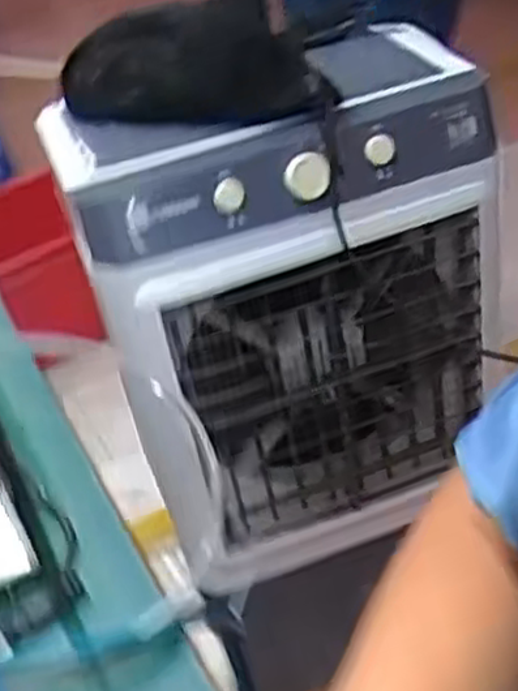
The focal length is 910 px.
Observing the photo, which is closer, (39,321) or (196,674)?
(196,674)

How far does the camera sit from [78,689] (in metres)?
0.545

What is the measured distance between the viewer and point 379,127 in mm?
854

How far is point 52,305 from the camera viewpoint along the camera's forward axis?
2.004 metres

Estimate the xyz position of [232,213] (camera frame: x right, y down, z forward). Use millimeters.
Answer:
(-23, -119, 828)

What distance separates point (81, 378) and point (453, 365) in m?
1.002

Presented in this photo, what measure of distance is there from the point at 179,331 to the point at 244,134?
197mm

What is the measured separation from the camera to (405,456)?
1.096 m

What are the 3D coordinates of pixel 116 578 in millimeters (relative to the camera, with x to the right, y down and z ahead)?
(-103, 168, 649)

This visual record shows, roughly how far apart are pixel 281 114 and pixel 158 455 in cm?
37.5

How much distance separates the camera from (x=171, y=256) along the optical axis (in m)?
0.827

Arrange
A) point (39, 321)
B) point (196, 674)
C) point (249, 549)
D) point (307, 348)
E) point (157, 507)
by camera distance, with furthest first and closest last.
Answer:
1. point (39, 321)
2. point (157, 507)
3. point (249, 549)
4. point (307, 348)
5. point (196, 674)

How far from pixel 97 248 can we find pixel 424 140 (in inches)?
12.59

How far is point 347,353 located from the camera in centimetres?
95.6

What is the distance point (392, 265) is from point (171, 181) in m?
0.243

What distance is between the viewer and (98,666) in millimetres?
555

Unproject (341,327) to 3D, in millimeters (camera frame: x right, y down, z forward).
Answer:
(85, -18, 938)

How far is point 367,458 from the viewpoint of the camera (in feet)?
3.494

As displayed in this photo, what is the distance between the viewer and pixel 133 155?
85.1 cm

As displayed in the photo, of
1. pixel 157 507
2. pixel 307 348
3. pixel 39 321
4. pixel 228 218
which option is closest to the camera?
pixel 228 218

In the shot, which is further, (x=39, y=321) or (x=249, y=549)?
(x=39, y=321)

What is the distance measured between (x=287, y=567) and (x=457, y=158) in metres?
0.501

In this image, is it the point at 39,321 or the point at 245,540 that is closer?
the point at 245,540
